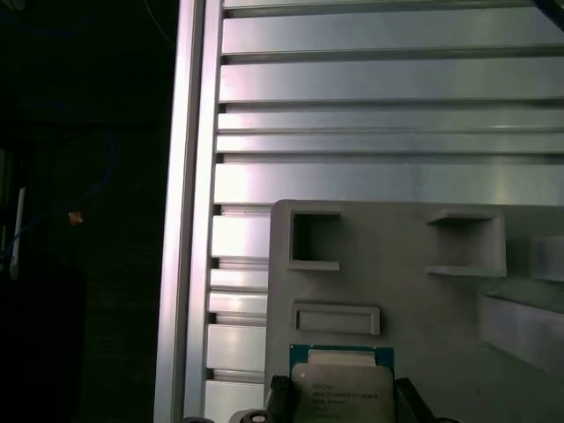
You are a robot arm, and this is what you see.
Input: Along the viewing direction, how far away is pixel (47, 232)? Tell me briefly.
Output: 112.3cm.
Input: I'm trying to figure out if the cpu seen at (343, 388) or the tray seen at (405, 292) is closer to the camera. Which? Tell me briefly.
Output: Going with the cpu.
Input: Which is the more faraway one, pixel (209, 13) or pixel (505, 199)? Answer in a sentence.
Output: The farther one is pixel (209, 13).
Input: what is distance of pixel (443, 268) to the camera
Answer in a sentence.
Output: It's about 20.4cm away.
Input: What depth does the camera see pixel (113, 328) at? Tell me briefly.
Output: Around 107.0cm.
